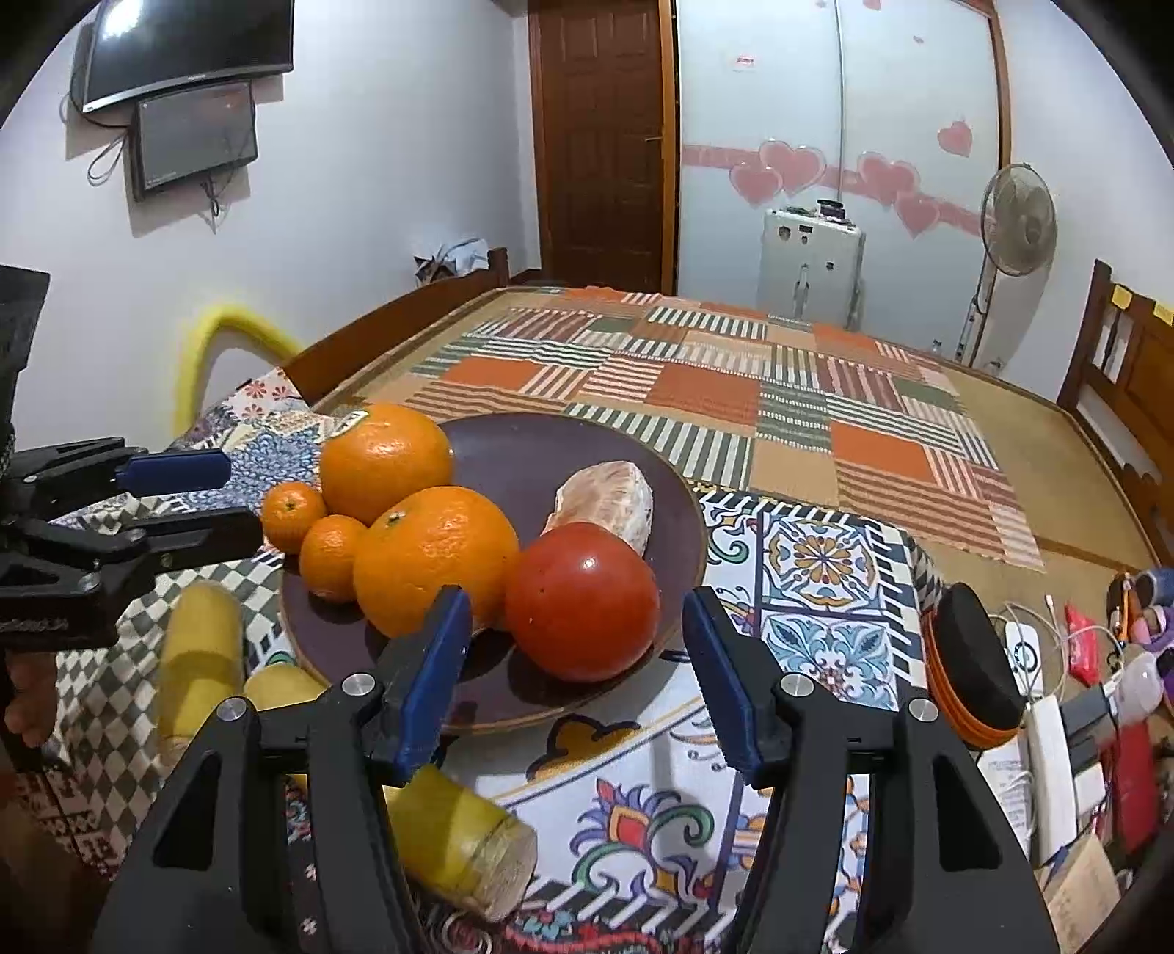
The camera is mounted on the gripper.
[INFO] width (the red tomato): 4.7 centimetres
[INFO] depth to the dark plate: 25.7 centimetres
